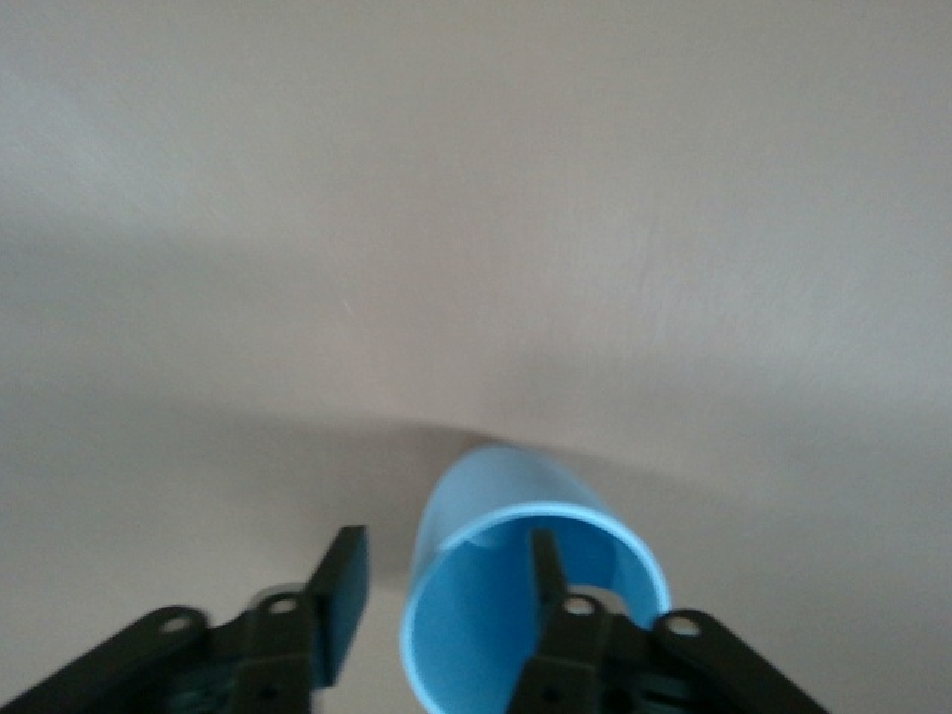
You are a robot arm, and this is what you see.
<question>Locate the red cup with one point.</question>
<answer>not found</answer>
